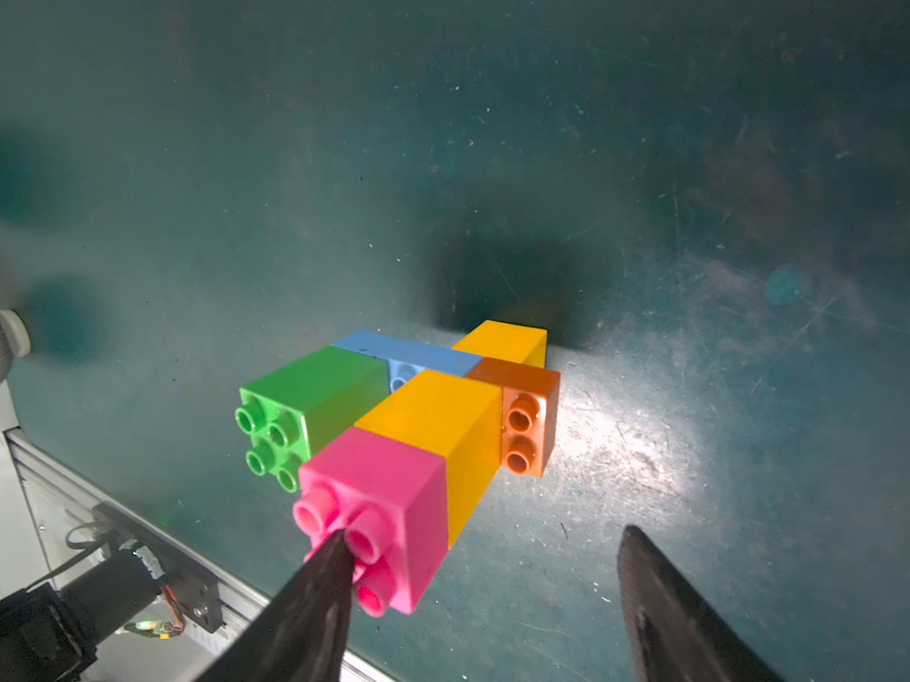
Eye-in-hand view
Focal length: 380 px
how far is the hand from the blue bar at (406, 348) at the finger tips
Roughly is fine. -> 0.08 meters
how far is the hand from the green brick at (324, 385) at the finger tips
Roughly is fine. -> 0.07 meters
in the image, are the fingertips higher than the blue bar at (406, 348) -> no
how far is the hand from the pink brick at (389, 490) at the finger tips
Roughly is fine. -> 0.03 meters
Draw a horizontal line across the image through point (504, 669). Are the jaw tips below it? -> no
